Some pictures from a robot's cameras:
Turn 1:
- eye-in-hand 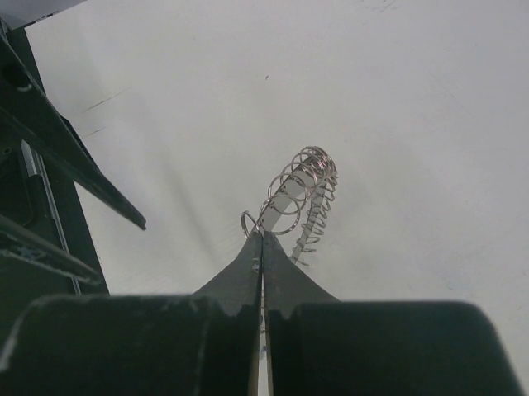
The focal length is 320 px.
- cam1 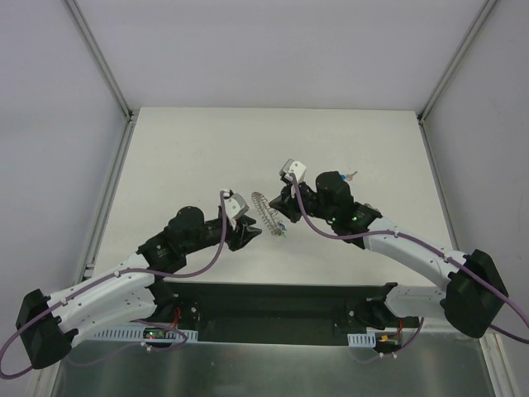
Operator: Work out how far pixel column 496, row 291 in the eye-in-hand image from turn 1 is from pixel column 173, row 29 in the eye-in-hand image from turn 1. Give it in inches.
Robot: about 20.0 inches
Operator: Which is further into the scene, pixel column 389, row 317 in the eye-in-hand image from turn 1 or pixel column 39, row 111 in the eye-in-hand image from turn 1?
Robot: pixel column 39, row 111 in the eye-in-hand image from turn 1
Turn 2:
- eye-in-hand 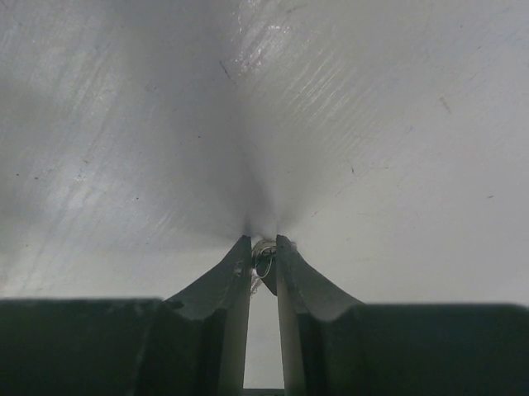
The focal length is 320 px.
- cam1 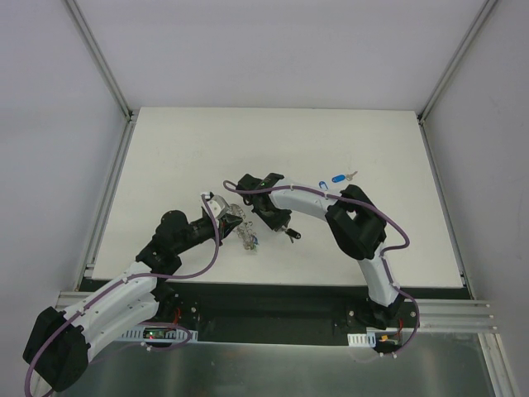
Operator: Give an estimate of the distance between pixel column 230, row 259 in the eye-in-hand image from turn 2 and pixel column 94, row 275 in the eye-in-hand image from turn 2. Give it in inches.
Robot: about 3.0 inches
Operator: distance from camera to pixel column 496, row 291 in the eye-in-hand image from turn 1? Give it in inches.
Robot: about 11.7 inches
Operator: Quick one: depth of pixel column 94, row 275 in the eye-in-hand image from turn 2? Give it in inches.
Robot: about 5.7 inches
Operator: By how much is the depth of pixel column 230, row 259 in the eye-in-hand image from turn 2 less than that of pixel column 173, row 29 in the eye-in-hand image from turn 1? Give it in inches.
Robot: 13.9 inches
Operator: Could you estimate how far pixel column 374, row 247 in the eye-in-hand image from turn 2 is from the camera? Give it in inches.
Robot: about 7.3 inches
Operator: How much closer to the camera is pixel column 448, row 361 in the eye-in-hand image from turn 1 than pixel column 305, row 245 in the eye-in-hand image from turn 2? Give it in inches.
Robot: 5.4 inches
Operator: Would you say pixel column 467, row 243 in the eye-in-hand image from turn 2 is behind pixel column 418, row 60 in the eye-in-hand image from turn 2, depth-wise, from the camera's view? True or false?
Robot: true
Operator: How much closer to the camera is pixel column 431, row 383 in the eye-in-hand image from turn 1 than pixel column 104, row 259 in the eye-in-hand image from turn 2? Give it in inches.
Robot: 4.3 inches
